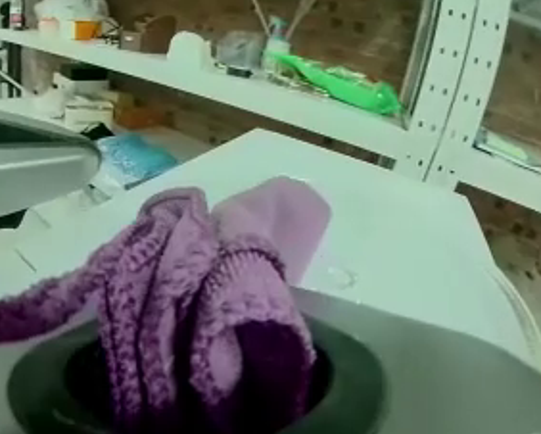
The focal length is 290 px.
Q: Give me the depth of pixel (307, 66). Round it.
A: 53 centimeters
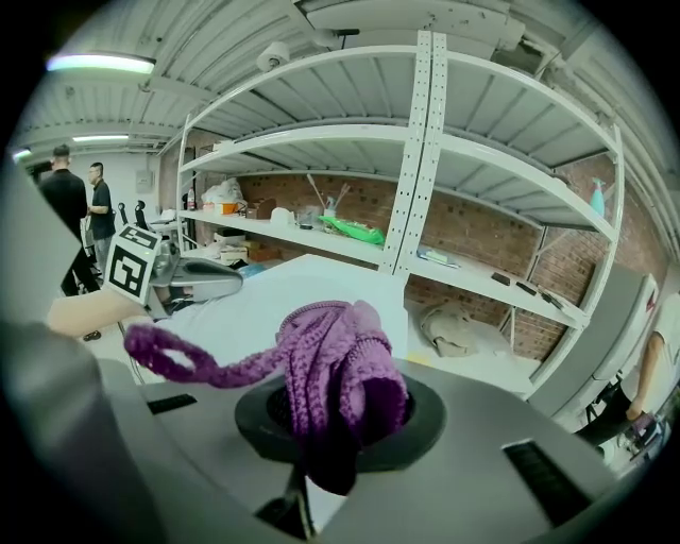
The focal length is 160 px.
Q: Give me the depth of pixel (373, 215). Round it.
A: 114 centimeters
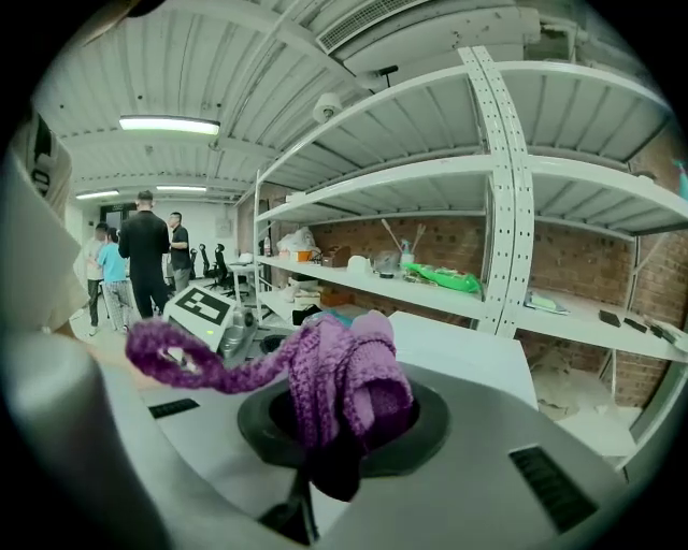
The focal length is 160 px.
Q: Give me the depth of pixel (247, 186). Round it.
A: 377 centimeters
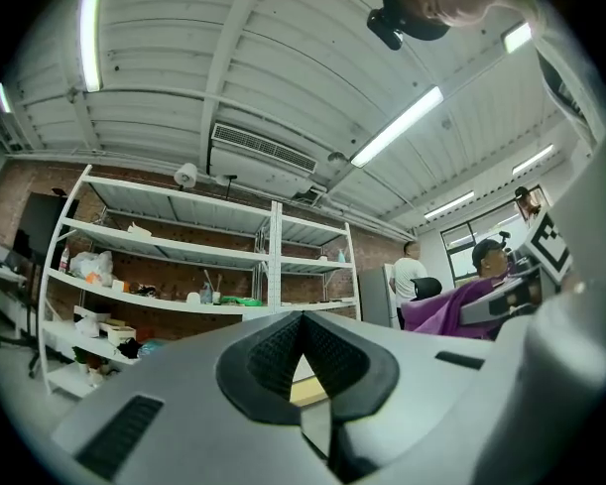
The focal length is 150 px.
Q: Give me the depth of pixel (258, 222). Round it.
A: 155 centimeters
